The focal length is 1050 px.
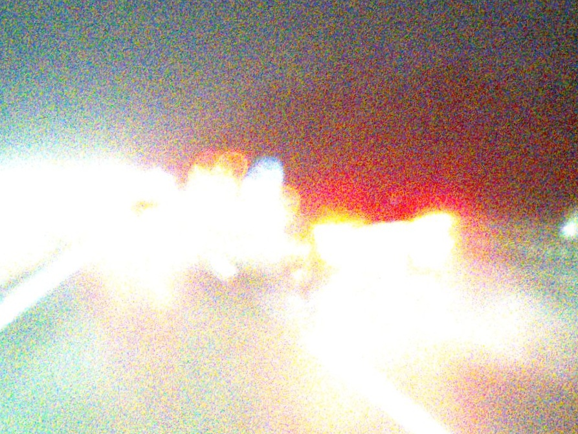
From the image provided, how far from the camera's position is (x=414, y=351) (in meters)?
11.5

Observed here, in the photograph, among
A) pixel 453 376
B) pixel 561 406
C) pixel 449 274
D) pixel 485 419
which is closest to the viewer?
pixel 485 419

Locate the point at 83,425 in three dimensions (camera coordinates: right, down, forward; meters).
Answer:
(-1.46, 1.42, 7.36)

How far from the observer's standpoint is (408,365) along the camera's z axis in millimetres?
10597

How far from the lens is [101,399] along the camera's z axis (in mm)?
8345

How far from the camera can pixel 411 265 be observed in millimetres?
13283

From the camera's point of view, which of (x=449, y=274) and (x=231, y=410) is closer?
(x=231, y=410)

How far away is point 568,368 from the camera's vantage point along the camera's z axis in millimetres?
10347

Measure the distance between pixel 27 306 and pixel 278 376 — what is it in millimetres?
7047

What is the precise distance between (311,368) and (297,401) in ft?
6.11

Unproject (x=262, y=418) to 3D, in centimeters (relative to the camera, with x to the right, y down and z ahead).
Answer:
(-20, 140, 768)

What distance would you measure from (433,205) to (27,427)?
7.57m

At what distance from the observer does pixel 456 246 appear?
1344 cm

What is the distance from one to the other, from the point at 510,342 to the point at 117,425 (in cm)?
632

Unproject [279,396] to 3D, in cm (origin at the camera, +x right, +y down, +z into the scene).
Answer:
(-8, 138, 856)

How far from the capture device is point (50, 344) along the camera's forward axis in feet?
36.1

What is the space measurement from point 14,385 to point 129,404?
1.30 metres

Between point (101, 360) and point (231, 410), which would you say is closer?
point (231, 410)

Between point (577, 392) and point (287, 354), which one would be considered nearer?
point (577, 392)

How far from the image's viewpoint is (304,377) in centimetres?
936

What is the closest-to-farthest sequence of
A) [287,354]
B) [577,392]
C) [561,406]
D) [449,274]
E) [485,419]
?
[485,419], [561,406], [577,392], [287,354], [449,274]

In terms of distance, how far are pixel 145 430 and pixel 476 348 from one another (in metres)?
5.83

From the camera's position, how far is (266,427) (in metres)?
7.37
